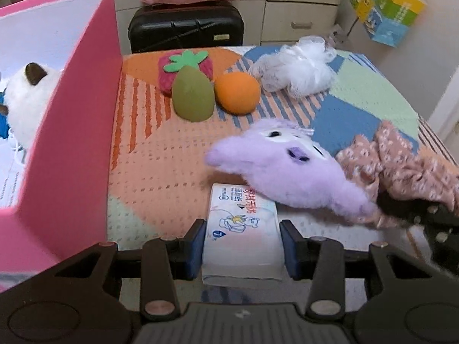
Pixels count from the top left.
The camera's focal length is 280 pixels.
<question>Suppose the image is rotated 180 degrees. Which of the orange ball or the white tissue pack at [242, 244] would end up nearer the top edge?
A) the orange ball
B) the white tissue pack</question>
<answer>B)</answer>
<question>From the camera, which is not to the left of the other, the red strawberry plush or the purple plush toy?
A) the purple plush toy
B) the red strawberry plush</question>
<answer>A)</answer>
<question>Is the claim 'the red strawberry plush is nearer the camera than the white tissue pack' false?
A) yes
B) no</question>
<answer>A)</answer>
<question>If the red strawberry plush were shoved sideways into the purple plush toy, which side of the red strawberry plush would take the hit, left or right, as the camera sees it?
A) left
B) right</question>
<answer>B)</answer>
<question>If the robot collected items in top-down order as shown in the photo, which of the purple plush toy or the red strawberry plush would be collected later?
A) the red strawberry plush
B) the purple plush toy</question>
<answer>B)</answer>
